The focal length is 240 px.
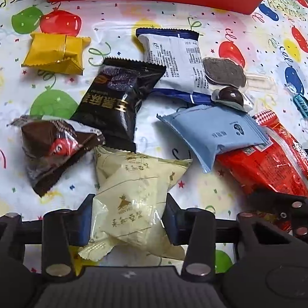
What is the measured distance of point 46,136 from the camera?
0.130 meters

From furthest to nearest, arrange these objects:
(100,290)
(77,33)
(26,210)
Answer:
1. (77,33)
2. (26,210)
3. (100,290)

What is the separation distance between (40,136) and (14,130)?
5.7cm

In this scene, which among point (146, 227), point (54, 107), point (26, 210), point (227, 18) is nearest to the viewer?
point (146, 227)

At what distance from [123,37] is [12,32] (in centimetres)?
11.2

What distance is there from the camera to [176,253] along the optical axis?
126 millimetres

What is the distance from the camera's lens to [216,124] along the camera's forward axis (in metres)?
0.187

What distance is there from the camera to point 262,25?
29.2 centimetres

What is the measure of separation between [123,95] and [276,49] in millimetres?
258

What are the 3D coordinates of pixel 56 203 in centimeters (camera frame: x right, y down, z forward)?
(-6.9, 3.6, 15.9)

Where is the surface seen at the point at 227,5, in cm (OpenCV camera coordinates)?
(10.6, -19.7, 26.6)

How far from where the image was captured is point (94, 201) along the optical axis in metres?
0.131

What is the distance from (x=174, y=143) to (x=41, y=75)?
128 millimetres

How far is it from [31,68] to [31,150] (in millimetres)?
94

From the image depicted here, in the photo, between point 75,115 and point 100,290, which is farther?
point 75,115

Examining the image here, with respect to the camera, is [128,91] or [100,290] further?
[128,91]

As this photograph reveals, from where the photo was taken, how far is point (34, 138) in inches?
4.84

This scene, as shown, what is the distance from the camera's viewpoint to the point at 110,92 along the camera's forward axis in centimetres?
16.2

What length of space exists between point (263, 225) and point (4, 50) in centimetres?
23.6

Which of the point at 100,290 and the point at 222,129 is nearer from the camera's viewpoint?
the point at 100,290

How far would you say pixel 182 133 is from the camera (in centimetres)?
18.0

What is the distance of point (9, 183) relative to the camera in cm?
15.2

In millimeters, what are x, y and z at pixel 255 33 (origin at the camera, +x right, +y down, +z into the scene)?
(146, -163, 280)
